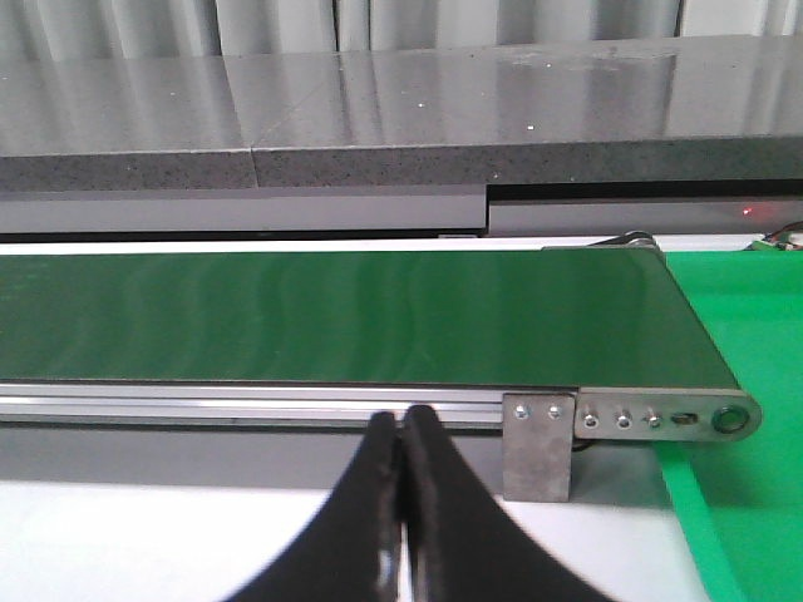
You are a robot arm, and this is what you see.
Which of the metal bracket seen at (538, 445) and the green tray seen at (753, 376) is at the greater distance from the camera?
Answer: That would be the green tray.
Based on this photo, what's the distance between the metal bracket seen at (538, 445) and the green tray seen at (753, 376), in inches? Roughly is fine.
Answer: The distance is about 7 inches.
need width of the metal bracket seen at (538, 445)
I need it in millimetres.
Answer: It measures about 33 millimetres.
